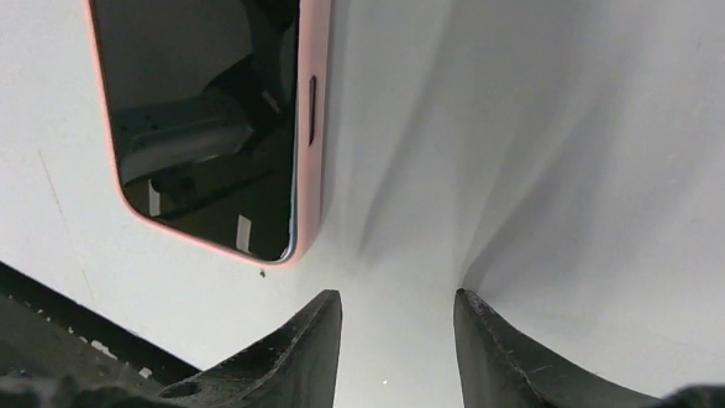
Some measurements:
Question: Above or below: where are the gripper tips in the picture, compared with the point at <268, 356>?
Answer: above

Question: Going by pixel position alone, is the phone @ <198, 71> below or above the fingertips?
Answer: above

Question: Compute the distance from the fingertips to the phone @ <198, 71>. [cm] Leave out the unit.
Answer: 8.8

